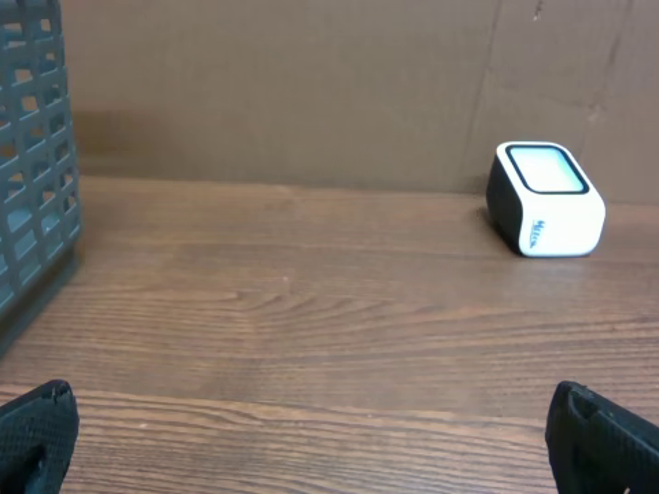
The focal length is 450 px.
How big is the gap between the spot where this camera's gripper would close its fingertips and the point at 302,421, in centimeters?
20.8

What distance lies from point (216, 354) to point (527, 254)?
0.34 metres

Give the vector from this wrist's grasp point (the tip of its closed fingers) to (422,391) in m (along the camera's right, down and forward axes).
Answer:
(0.070, 0.068, 0.221)

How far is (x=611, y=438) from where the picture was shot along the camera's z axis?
7.0 centimetres

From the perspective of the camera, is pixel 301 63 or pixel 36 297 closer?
pixel 36 297

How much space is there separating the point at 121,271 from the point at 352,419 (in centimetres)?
26.7

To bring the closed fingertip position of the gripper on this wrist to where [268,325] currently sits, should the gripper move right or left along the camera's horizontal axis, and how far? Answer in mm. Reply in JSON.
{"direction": "left", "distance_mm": 45}

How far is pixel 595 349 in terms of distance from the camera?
0.36m

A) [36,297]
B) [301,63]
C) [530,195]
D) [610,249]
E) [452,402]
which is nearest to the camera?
[452,402]

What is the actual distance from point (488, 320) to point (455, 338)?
4.2cm

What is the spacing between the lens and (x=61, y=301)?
1.234 ft

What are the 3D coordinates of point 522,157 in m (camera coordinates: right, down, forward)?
(0.214, -0.100, 0.507)

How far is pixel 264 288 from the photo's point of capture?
0.41m

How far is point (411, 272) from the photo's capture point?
448mm

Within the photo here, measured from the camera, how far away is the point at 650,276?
1.523ft

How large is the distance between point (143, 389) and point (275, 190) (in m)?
0.36

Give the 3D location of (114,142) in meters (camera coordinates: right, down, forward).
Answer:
(-0.306, -0.149, 0.617)

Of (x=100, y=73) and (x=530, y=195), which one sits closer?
(x=530, y=195)

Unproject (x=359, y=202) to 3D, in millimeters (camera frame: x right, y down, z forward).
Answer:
(38, -58, 587)

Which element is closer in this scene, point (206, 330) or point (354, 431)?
point (354, 431)

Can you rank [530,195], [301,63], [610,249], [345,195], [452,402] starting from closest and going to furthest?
1. [452,402]
2. [530,195]
3. [610,249]
4. [301,63]
5. [345,195]

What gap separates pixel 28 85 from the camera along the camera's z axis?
301 millimetres

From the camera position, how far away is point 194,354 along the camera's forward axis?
333 millimetres

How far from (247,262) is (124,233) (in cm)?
15.3

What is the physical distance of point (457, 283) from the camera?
43.6 cm

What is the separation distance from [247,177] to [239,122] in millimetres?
79

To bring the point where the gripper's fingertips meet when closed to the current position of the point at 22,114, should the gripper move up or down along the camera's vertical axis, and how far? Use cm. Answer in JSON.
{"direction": "up", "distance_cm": 12.9}
